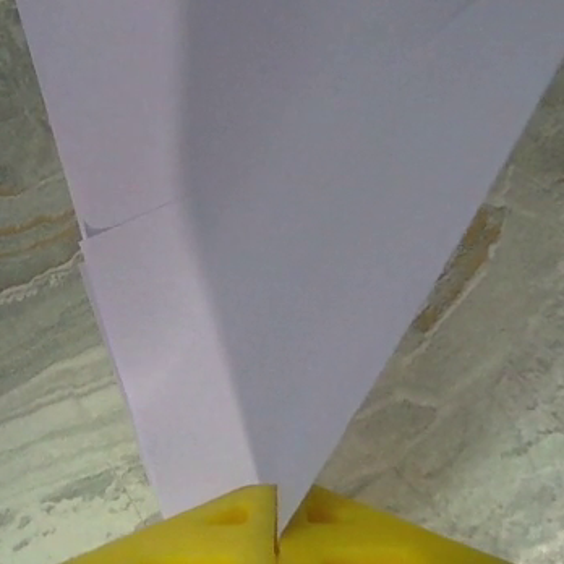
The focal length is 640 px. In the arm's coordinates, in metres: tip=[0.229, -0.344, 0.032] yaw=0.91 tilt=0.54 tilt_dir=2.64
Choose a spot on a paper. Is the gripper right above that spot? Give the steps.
Paper: pixel (294, 80)
Going straight down, the gripper lands at: (281, 493)
Error right in the picture ≈ 0.002 m
Error up in the picture ≈ 0.070 m
Picture right, in the arm's axes = (cos(yaw), sin(yaw)) = (cos(0.91), sin(0.91)) = (0.614, 0.790)
Picture up, in the arm's axes = (-sin(yaw), cos(yaw)) = (-0.790, 0.614)
Move = error right × picture right + error up × picture up = 0.002 × (0.614, 0.790) + 0.070 × (-0.790, 0.614) = (-0.054, 0.045) m
Goal = tip + move = (0.229, -0.344) + (-0.054, 0.045) = (0.175, -0.299) m
Length of the move = √((-0.054)² + 0.045²) = 0.070 m
Lined up (within 0.02 m)? 0.070 ≥ 0.02, so no
